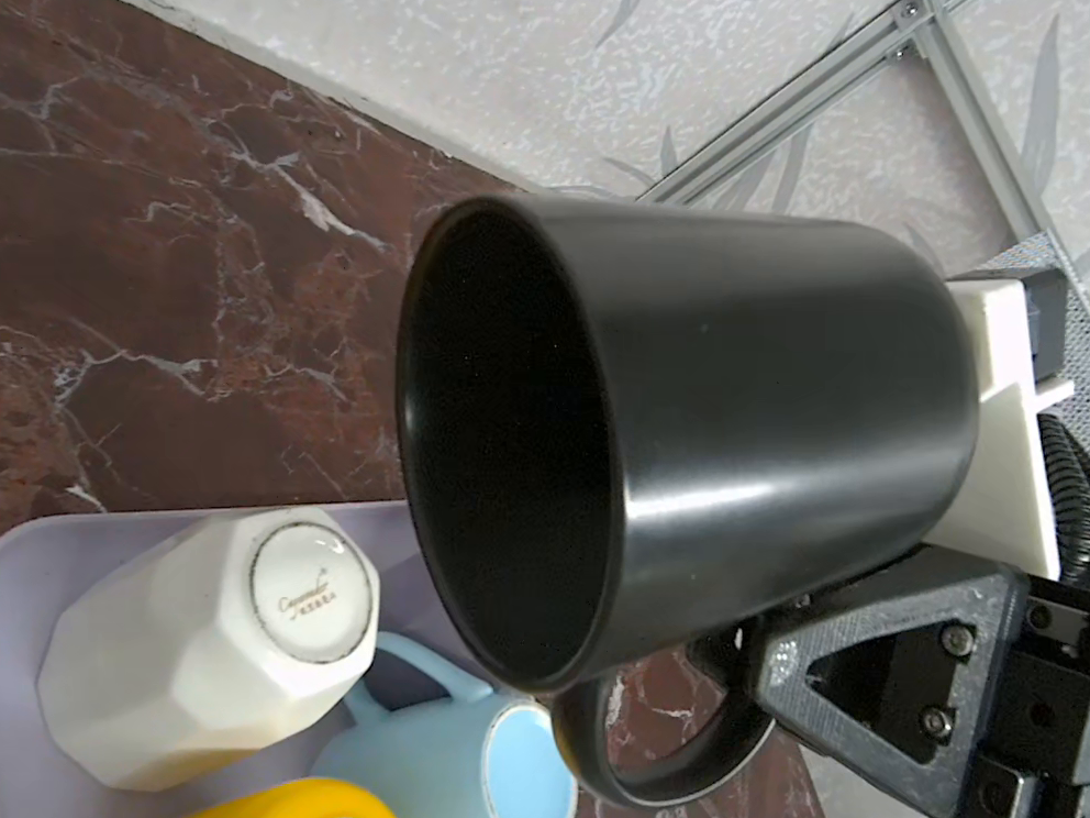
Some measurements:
The distance between the lens and the mug is 11.1 centimeters.
From the mug seen at x=725, y=418 to the white cup seen at x=200, y=645 it is 18.6 centimeters.
From where the picture was taken, the white cup is about 22.4 centimeters away.
The estimated width of the mug is 10.5 centimeters.
